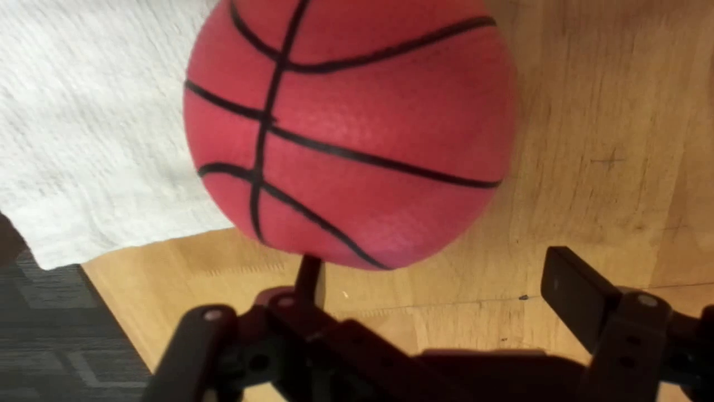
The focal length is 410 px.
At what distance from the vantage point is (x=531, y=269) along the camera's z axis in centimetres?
26.4

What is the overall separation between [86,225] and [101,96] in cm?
8.7

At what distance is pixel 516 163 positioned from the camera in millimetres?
226

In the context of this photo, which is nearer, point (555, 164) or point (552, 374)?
point (552, 374)

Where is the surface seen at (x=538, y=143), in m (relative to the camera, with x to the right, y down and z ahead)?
(0.096, -0.032, 0.219)

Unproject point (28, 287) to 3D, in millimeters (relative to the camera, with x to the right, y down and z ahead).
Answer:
(-1355, 345, 1679)

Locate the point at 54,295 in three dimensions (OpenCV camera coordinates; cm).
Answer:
(-125.7, 38.0, 169.4)

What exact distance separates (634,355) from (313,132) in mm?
93

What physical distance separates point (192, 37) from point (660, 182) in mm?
256

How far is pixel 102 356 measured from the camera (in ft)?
6.182

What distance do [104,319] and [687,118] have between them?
2.061m

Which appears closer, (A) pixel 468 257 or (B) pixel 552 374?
(B) pixel 552 374

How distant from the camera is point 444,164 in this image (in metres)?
0.123

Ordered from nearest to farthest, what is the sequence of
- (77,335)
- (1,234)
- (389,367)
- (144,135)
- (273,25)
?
(389,367) < (273,25) < (144,135) < (1,234) < (77,335)

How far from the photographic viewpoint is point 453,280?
0.272 m

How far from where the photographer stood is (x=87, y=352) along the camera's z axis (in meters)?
1.871

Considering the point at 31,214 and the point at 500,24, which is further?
the point at 31,214

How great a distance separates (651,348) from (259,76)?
118 mm

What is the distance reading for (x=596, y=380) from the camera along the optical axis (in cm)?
7.7

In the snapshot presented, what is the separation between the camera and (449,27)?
0.382 feet

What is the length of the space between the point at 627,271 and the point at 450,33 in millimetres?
223

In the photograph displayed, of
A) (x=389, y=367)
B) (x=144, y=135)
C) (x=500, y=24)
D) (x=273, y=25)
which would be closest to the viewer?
(x=389, y=367)

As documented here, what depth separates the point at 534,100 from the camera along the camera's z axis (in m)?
0.207
